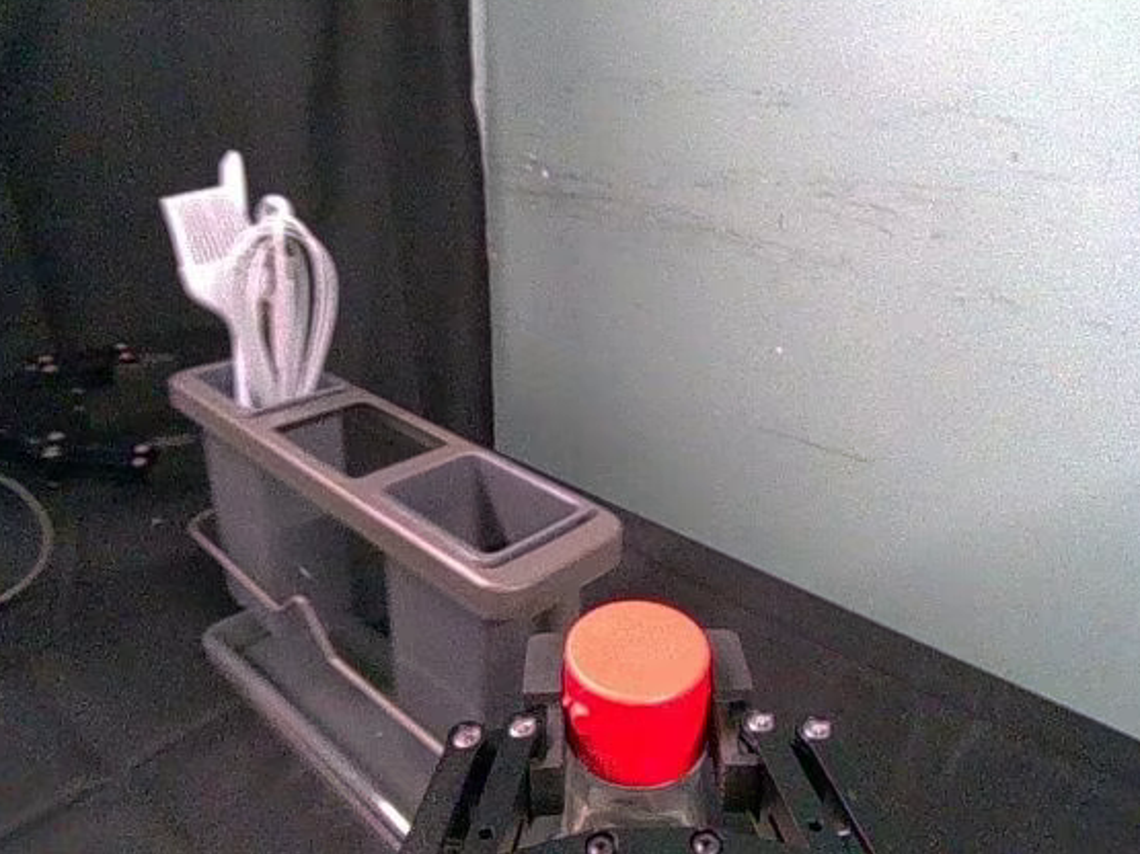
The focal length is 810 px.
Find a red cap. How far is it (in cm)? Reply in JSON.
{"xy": [635, 672], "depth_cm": 13.7}
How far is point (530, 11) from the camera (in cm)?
91.3
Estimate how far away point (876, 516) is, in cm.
79.5
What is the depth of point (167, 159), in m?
0.851
